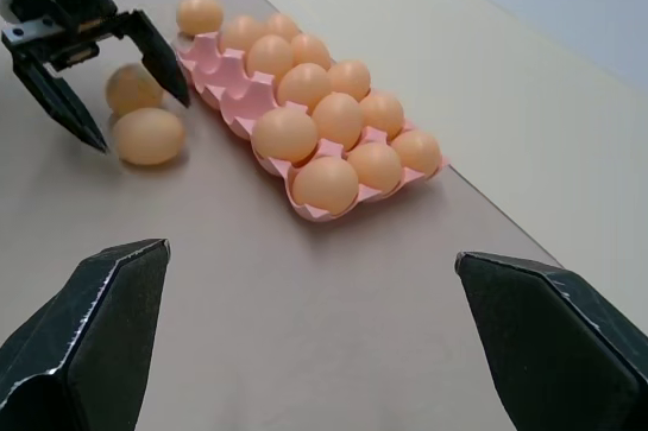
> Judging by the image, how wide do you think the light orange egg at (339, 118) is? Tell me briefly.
Edge to edge, the light orange egg at (339, 118) spans 3.7 centimeters.
